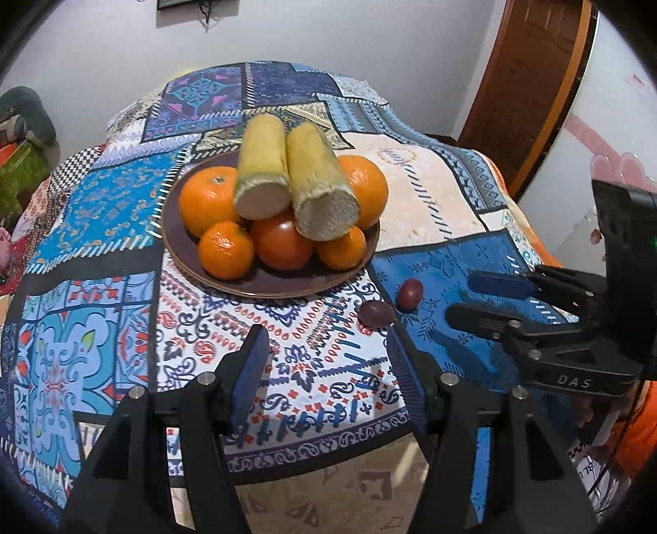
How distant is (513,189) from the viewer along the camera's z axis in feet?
3.351

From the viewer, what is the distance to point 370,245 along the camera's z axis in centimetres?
20.3

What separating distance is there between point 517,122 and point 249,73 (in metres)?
1.862

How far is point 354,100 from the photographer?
47.7 cm

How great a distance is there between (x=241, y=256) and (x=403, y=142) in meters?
0.367

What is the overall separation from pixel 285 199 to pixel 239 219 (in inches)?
1.77

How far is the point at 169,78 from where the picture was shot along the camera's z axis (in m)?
0.812

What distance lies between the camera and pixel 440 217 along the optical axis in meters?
0.256

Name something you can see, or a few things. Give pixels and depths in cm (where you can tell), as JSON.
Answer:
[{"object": "wooden door", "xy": [530, 82]}, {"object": "tomato", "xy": [281, 242], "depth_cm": 15.8}, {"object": "table", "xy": [82, 214]}, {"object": "brown plate", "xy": [263, 288], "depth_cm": 16.0}]

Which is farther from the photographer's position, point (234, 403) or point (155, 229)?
point (155, 229)

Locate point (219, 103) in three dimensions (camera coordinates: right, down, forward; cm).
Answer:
(-21.8, -32.0, 39.0)

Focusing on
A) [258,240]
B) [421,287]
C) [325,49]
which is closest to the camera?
[258,240]

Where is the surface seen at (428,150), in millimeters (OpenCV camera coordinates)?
(140, -162, 313)

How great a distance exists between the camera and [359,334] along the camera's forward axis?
0.164 m

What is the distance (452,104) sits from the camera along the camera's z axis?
1.638 meters

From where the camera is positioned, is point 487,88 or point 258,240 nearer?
point 258,240

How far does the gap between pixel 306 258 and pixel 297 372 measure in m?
0.075

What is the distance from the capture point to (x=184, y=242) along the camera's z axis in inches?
6.71
